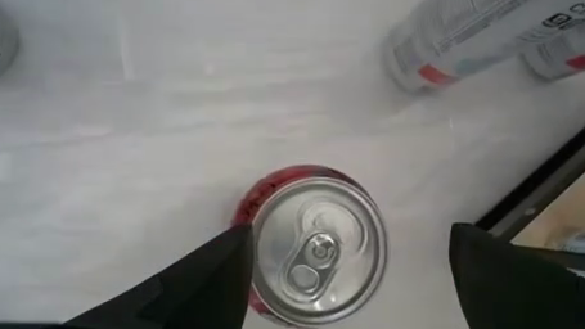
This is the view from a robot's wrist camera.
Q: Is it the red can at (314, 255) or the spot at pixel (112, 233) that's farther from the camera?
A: The more distant is the spot at pixel (112, 233).
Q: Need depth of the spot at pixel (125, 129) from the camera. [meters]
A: 0.259 m or so.
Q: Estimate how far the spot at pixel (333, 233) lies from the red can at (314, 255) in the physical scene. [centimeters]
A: That's roughly 1.0 cm.
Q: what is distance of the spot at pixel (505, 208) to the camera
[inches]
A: 11.8 in or so.
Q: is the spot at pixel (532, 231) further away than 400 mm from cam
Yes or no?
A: No.
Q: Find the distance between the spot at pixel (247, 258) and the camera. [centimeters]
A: That's 9.6 cm.
